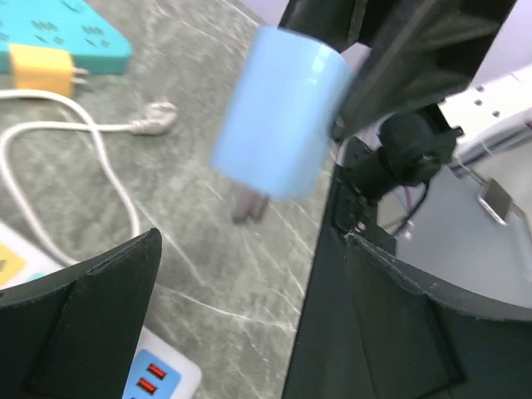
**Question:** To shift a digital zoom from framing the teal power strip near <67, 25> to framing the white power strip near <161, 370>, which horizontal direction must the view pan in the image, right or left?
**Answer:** right

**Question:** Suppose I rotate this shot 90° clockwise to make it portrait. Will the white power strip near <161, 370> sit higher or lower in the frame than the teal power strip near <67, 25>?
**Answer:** lower

